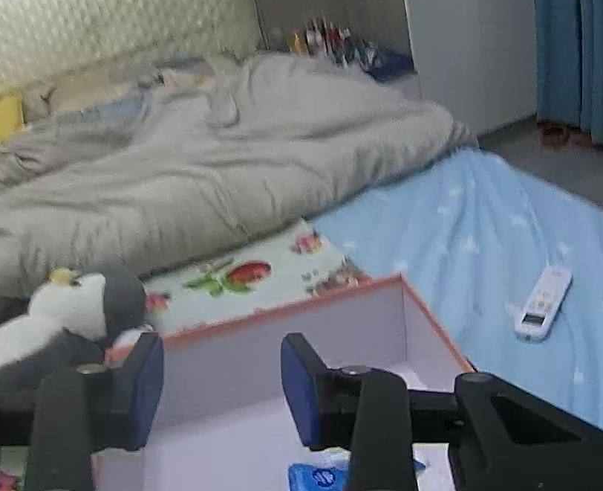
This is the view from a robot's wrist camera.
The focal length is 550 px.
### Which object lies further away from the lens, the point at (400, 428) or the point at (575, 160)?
the point at (575, 160)

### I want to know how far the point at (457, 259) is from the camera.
75.0 centimetres

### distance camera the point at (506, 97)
225.4 centimetres

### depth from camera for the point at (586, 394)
49.2 centimetres

